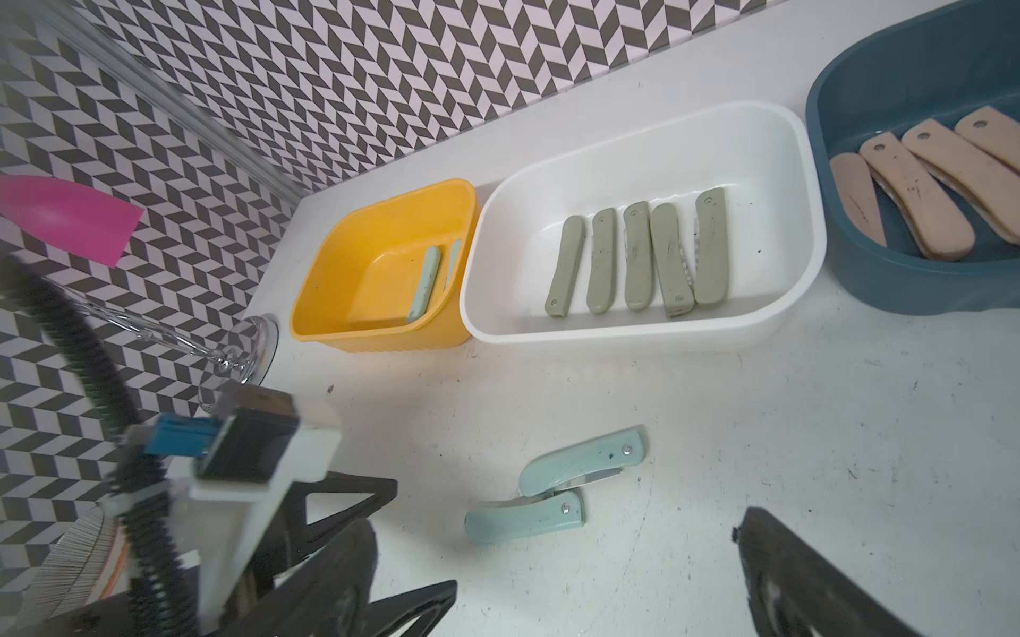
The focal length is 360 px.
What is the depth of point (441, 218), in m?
0.418
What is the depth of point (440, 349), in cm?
36.6
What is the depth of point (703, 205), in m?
0.289
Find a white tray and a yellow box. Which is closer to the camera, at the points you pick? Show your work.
White tray: at (738, 147), depth ≈ 26.7 cm
Yellow box: at (356, 297), depth ≈ 49.0 cm
Compare the depths: 26.7 < 49.0
Closer to the camera: white tray
